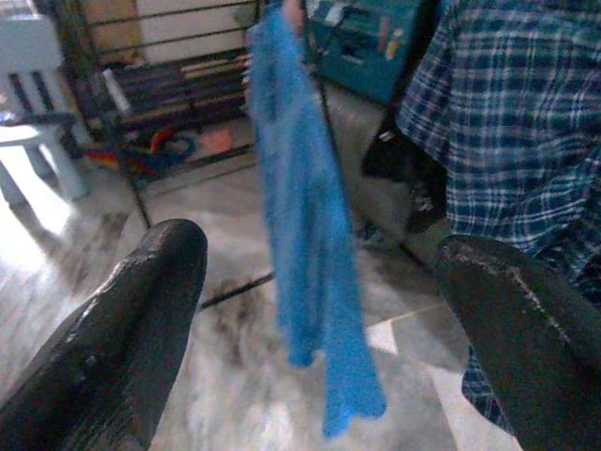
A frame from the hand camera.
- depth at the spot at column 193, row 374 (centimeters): 90
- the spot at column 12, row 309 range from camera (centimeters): 108
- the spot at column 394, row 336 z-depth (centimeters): 96
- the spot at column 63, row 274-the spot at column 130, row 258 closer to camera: spot at column 130, row 258
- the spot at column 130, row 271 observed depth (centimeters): 7
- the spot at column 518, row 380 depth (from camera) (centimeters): 7
